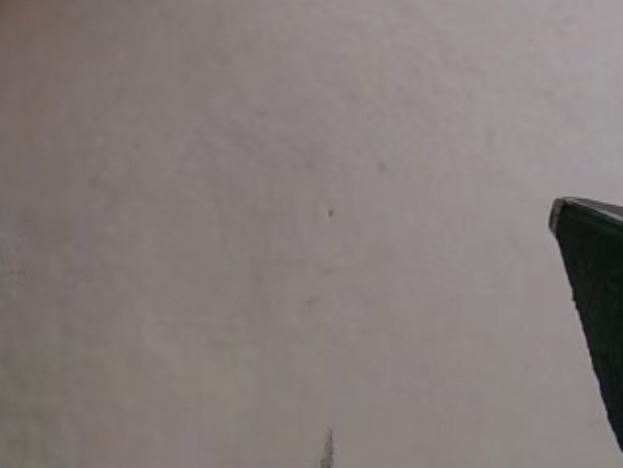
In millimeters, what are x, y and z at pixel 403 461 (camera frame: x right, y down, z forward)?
(17, 43, 157)

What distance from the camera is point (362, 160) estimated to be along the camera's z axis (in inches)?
7.48

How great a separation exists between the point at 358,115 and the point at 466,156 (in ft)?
0.093

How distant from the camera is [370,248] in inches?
7.03

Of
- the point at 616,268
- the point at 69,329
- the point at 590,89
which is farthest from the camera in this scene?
the point at 590,89

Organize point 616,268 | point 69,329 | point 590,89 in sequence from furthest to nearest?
point 590,89
point 69,329
point 616,268

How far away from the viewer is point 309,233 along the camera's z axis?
0.177m

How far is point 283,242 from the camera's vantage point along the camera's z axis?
17.4 cm

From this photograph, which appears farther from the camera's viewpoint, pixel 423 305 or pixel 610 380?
pixel 423 305

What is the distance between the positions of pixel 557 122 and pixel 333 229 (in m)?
0.073

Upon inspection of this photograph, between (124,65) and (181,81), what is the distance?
0.049 feet

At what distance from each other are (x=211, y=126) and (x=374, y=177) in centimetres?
4.1

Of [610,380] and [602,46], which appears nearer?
[610,380]

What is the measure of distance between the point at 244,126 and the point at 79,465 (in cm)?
8.5

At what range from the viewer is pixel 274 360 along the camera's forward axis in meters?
0.161

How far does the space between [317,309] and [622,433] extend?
8.2 centimetres

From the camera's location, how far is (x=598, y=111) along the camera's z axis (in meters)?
0.216

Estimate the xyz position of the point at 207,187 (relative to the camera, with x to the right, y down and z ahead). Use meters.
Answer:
(-0.024, -0.011, 0.176)

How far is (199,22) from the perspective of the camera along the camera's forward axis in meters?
0.199

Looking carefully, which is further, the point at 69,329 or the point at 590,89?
the point at 590,89

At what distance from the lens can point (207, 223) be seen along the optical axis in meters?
0.172

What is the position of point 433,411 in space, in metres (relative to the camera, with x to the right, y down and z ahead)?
(0.023, 0.035, 0.162)

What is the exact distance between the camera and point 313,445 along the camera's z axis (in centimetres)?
15.5
